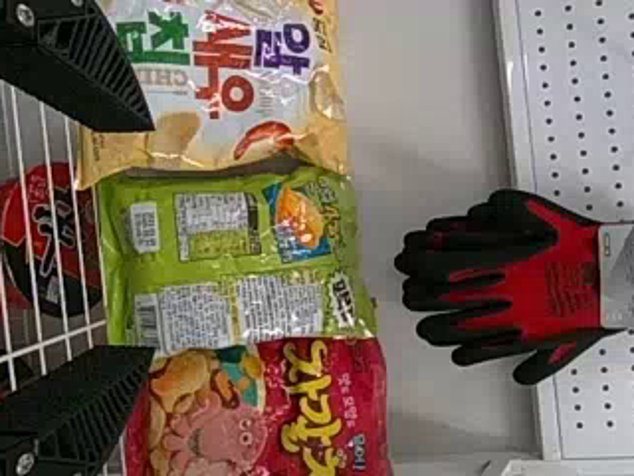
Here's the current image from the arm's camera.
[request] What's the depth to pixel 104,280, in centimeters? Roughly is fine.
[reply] Pixel 104,280 sits about 33 centimeters away.
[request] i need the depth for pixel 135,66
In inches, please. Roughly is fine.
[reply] 12 inches from the camera.
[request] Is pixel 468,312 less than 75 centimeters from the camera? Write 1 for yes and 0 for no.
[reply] 1
